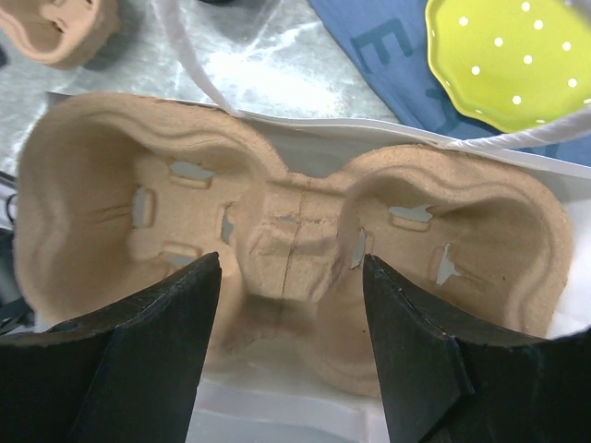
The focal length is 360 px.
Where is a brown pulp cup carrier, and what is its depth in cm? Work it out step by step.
Location: (102, 147)
Edge pixels: (18, 204), (558, 298)
Size in pixels = √((558 − 18)² + (298 − 204)²) = 548 px
Physical size ≈ 21.1 cm
Depth = focal length × physical size ÷ size in pixels = 360 × 21.1 ÷ 548 = 13.9 cm
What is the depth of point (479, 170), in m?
0.135
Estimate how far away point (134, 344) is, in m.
0.078
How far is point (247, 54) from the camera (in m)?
0.383
